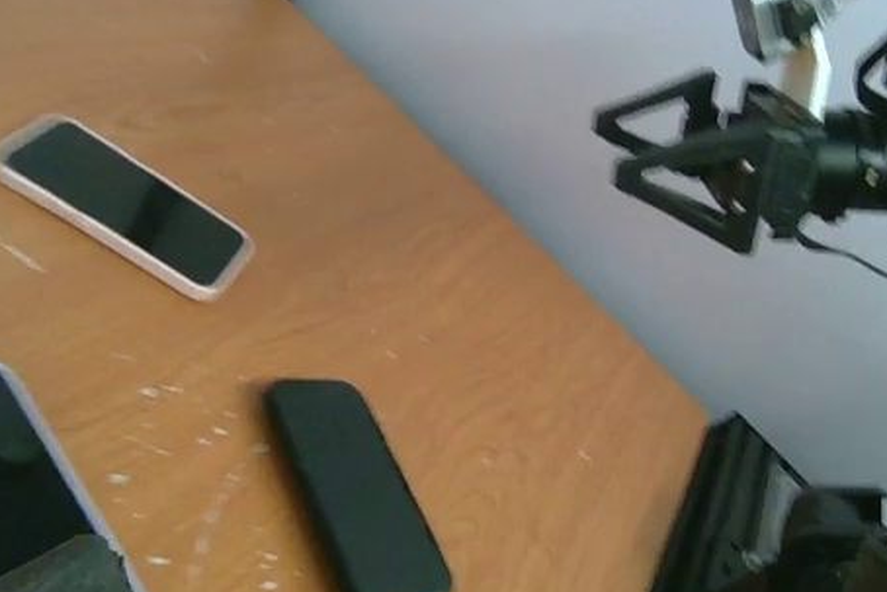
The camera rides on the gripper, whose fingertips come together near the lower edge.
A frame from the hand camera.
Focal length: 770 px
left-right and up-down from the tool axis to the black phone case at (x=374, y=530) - 6.1 cm left, 22.5 cm down.
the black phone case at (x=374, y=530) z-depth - 43.0 cm.
